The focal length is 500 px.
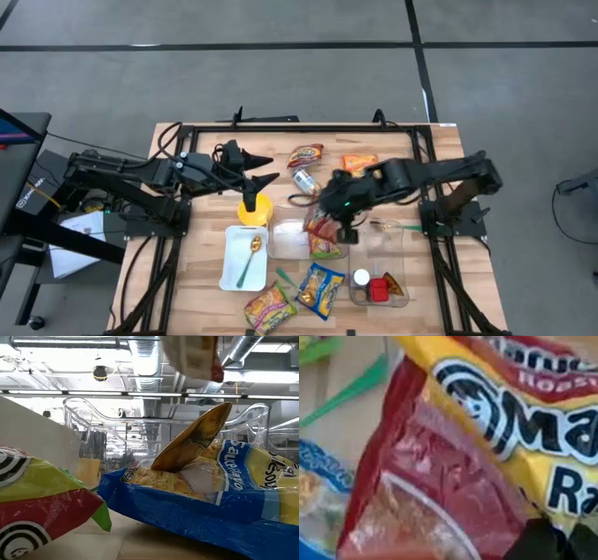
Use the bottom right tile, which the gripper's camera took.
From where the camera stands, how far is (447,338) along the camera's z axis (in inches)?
4.52

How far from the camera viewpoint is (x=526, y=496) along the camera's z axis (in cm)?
10.8

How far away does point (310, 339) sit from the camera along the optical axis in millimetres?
378

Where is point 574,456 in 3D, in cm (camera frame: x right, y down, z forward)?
(2.7, 0.2, 10.5)

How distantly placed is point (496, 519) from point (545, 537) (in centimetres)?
2.4

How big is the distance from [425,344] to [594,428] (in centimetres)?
4.2

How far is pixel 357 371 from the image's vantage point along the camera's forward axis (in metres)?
0.406

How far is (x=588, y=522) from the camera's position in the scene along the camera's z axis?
104 millimetres

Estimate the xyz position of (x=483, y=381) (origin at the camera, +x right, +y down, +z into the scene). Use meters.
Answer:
(0.008, -0.015, 0.111)

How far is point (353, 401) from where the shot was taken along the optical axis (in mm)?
401

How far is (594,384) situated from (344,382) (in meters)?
0.315

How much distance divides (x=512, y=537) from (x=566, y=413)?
0.103ft

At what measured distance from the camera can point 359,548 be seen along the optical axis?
0.430 ft

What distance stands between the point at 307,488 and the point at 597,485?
0.870ft

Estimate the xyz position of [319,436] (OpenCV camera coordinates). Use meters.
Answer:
(-0.097, -0.009, 0.398)

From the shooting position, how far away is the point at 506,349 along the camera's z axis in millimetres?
117

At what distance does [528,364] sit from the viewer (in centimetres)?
11.6

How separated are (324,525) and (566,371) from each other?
0.829 feet
